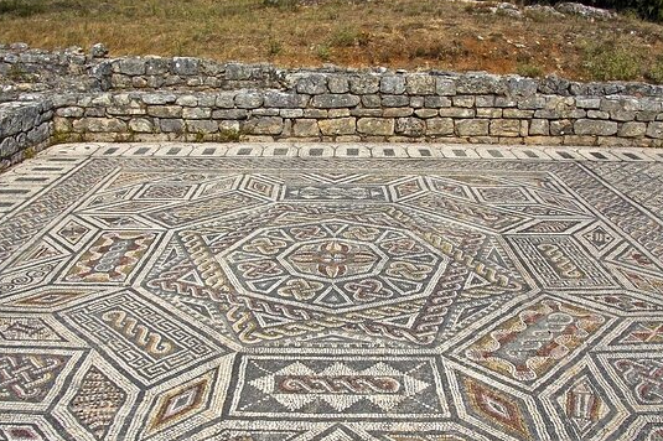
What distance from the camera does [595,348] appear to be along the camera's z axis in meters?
2.79

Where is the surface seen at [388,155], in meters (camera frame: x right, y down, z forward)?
(0.57, -0.65, 6.18)

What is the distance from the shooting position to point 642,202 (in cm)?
487

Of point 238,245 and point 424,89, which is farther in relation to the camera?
point 424,89

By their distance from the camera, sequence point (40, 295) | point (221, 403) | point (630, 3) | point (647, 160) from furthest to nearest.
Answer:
1. point (630, 3)
2. point (647, 160)
3. point (40, 295)
4. point (221, 403)

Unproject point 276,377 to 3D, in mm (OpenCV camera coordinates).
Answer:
(-227, 652, 2548)

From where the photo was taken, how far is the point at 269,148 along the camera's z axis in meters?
6.39

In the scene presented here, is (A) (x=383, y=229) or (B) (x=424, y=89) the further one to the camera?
(B) (x=424, y=89)

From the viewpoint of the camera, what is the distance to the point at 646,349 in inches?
109

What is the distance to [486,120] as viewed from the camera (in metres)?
6.70

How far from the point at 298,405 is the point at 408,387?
460 mm

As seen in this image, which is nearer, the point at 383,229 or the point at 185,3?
the point at 383,229

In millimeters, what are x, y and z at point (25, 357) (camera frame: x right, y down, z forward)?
(-1321, 591, 2654)

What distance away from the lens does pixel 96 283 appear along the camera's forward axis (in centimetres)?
337

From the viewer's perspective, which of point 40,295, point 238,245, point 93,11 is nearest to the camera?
point 40,295

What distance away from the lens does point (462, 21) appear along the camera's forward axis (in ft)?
43.2

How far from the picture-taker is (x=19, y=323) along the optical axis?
292 centimetres

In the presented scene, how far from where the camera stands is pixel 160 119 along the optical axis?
655 centimetres

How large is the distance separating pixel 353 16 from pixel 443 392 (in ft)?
40.4

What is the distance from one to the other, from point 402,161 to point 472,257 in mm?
2332

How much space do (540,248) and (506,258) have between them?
0.32 meters

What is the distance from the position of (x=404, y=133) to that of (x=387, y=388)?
4.61m

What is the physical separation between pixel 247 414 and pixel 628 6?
22.3m
